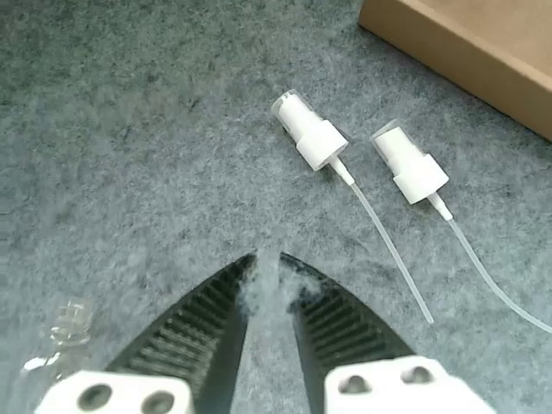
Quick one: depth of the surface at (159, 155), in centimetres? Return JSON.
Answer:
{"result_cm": 21.6}
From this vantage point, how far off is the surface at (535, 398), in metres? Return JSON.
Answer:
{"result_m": 0.207}
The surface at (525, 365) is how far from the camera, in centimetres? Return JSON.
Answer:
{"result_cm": 20.8}
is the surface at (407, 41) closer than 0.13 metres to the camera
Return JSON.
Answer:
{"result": false}
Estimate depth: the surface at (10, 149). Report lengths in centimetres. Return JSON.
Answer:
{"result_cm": 21.8}
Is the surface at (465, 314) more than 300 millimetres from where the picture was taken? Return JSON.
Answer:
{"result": false}
